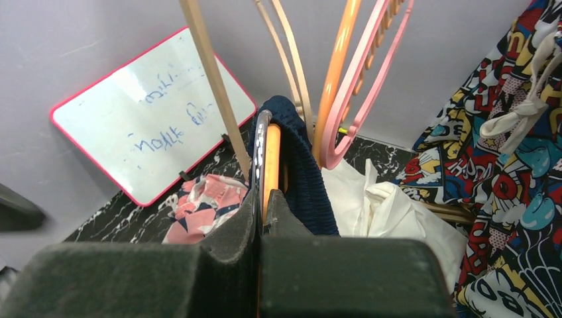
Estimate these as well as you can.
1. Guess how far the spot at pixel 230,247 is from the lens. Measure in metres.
0.074 m
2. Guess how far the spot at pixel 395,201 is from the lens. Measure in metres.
0.474 m
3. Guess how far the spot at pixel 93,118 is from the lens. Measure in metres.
0.655 m
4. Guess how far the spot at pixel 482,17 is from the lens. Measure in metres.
0.496 m
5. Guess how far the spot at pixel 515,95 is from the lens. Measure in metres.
0.400 m
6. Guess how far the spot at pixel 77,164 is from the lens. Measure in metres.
0.709 m
